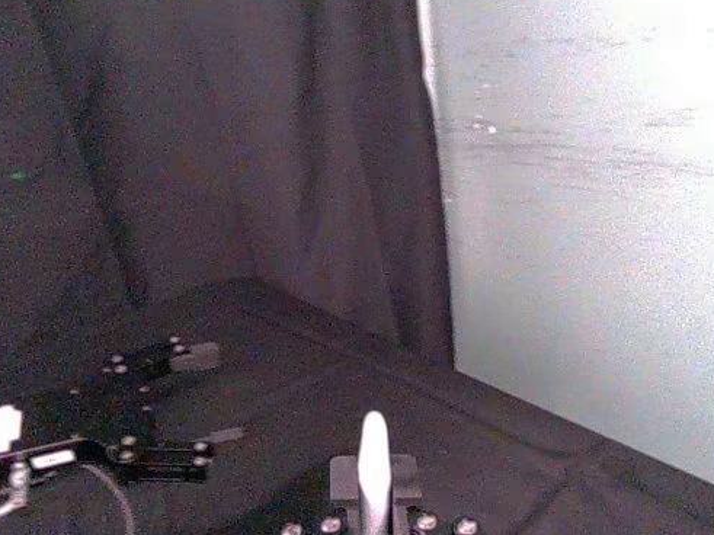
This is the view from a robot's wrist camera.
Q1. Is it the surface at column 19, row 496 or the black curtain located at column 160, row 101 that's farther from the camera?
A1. black curtain located at column 160, row 101

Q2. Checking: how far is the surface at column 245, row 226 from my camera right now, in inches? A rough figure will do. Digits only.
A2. 34

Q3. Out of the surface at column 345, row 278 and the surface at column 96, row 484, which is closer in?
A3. surface at column 96, row 484

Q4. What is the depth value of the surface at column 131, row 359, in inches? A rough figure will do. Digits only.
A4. 15

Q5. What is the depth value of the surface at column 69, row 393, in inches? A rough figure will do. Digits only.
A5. 14

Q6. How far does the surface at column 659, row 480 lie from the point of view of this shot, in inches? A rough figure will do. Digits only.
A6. 16

